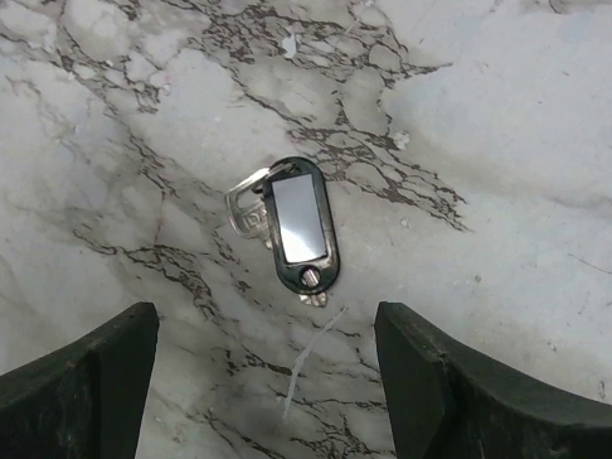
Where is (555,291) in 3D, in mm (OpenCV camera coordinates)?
(79, 20, 159)

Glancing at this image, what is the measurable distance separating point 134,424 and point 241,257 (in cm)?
7.1

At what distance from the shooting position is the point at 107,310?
0.182m

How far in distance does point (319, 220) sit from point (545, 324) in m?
0.080

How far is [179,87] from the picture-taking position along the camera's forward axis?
0.631 feet

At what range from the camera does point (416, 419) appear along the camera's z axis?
107 mm

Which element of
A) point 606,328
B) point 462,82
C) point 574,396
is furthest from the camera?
point 462,82

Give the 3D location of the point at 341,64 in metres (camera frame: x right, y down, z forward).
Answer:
(0.013, -0.060, 0.183)

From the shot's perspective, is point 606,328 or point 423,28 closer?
point 606,328

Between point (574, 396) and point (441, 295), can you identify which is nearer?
point (574, 396)

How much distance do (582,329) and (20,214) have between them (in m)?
0.209

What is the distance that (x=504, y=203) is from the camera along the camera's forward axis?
0.166 m

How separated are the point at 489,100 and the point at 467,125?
1.1cm

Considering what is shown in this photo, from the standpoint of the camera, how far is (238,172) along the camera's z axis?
0.599 feet

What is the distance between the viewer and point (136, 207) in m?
0.187

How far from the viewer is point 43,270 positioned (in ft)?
0.622

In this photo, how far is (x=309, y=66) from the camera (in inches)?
7.28

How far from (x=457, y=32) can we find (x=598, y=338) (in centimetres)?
11.2

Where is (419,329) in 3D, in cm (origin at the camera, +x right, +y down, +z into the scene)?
(2.7, 2.4, 11.7)

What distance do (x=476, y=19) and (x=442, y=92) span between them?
29mm

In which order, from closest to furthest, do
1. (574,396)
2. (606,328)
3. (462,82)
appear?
(574,396) → (606,328) → (462,82)

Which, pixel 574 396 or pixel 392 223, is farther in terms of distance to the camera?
pixel 392 223

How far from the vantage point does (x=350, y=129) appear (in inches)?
7.02
